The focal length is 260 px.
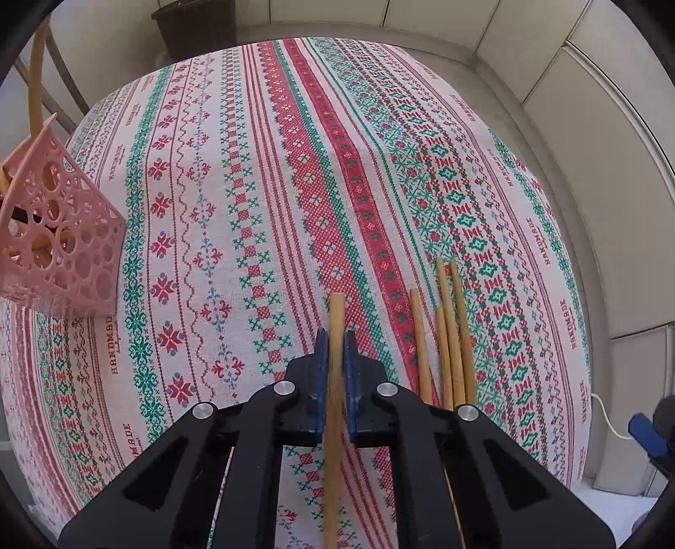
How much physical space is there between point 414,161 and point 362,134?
4.0 centimetres

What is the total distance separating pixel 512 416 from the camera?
121 mm

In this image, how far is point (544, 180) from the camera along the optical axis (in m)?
0.56

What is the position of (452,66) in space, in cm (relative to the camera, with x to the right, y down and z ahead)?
(46.5, -85.1, 72.0)

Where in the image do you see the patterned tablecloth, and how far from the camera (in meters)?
(252, 190), 0.144 meters

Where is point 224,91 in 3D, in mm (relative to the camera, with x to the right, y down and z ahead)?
(-98, -160, 168)

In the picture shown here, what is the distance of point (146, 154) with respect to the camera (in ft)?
0.46

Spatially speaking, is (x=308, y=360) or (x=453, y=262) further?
(x=453, y=262)

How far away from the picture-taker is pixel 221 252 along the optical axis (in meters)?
0.13

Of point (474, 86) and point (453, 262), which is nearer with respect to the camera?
point (453, 262)

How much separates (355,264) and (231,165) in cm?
10.0

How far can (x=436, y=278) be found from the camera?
14.2cm

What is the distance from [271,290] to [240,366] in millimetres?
42

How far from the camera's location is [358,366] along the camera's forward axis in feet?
0.30

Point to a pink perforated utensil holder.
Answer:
(63,236)

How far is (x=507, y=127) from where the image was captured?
24.47 inches

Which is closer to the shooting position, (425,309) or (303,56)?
(425,309)

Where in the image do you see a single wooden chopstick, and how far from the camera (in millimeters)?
[336, 308], 128 millimeters

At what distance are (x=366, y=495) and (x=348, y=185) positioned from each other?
17.9 centimetres

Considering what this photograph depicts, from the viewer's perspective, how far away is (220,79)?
0.17 metres
